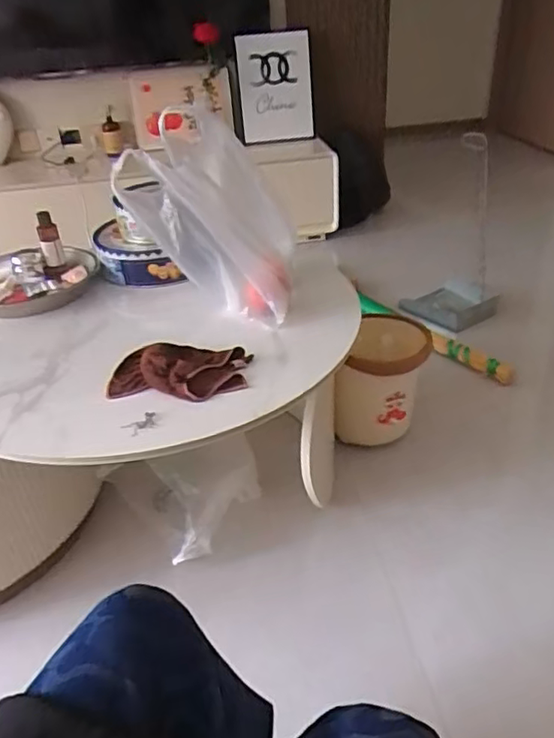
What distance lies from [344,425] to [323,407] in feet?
0.237

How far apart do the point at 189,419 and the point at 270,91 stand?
201.8 cm

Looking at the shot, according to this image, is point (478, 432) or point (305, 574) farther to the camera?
point (478, 432)

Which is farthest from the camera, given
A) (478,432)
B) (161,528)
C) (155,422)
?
(478,432)

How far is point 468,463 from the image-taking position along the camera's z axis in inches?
67.19

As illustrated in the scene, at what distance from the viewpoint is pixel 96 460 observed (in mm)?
779

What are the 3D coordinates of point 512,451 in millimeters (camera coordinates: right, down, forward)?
(701, 247, 1745)

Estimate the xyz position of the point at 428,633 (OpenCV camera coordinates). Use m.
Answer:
(0.268, 0.469, 1.038)

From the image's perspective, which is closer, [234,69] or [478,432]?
[478,432]

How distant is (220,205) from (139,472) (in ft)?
1.968

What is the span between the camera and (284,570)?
1104 mm

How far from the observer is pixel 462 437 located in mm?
1683

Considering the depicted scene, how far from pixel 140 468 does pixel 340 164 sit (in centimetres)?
156.7

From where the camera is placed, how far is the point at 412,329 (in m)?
1.289

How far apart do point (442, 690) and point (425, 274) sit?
1255mm

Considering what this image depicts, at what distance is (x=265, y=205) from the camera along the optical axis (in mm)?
1092

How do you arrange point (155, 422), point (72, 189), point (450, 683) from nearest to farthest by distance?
point (155, 422), point (450, 683), point (72, 189)

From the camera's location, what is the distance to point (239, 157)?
1.129 meters

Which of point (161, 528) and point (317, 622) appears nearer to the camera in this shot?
point (317, 622)

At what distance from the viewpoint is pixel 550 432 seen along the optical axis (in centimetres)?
186.2

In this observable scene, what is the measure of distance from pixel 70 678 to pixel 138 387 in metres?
0.523

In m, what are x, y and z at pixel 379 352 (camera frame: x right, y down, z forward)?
(0.219, -0.036, 1.250)

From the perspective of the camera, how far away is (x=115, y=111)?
2209mm
